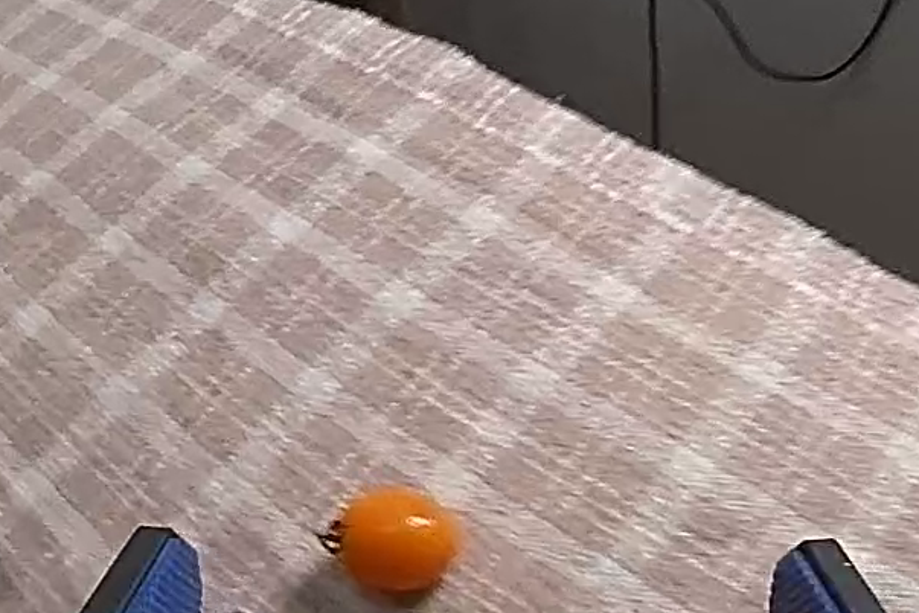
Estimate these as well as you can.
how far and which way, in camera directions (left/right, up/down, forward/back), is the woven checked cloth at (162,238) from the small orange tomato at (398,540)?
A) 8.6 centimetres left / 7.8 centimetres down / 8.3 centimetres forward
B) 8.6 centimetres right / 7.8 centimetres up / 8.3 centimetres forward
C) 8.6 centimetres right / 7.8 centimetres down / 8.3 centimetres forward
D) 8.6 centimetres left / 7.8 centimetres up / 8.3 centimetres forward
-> D
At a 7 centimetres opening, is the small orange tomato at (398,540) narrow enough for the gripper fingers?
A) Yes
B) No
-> A
